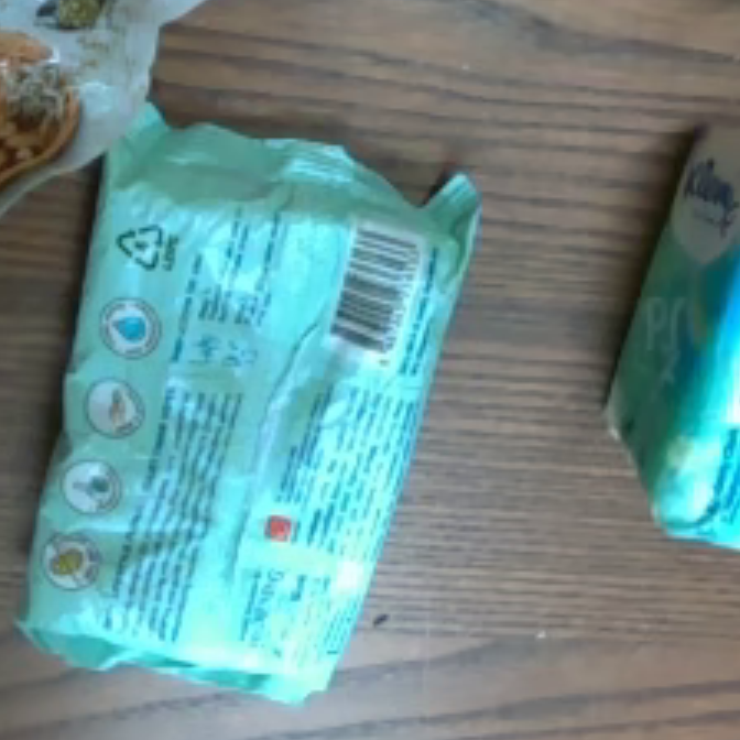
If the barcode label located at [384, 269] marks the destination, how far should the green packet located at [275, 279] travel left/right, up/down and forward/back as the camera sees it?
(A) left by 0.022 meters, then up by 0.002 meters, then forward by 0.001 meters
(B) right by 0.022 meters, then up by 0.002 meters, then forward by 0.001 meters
B
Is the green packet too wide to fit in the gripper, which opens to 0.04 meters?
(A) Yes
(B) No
A
